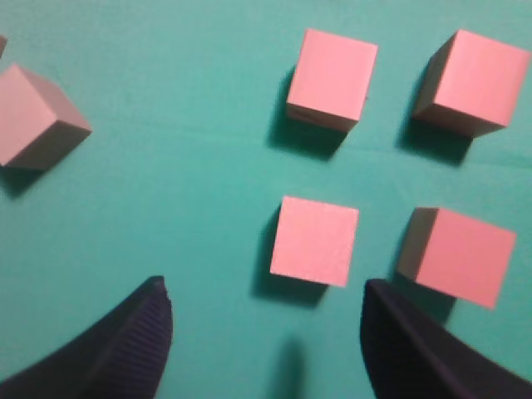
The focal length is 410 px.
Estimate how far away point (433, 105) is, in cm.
16.3
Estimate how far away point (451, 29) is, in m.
0.188
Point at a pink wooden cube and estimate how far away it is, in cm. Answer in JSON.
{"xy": [43, 126], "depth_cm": 16.5}
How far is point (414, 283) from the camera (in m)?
0.184
